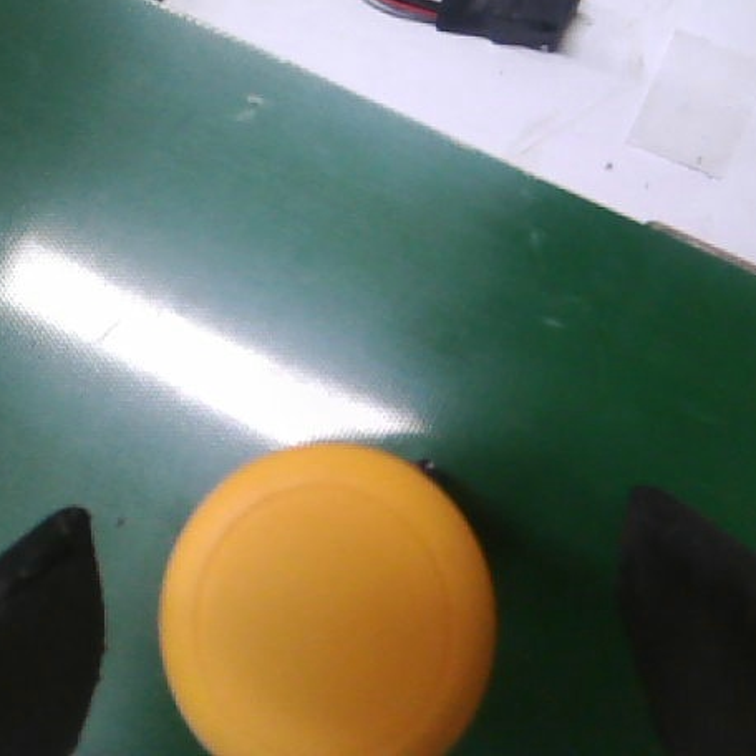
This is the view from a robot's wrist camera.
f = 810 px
| wrist cam up-down from the gripper axis to the yellow button | down: 0.2 cm |
| the yellow button side-to-side offset from the gripper axis | left: 0.6 cm |
